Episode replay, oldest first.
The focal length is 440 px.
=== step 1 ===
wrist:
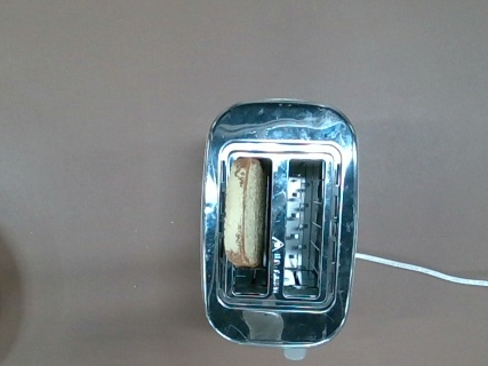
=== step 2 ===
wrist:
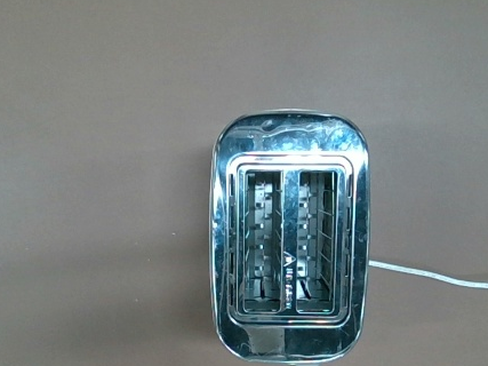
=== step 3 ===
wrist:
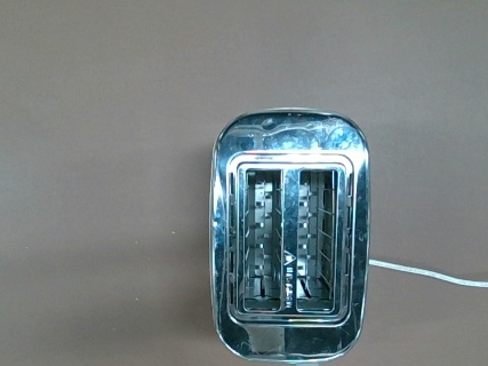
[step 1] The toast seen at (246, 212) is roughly 4.0 centimetres across.
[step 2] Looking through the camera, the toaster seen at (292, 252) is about 42.1 centimetres away.
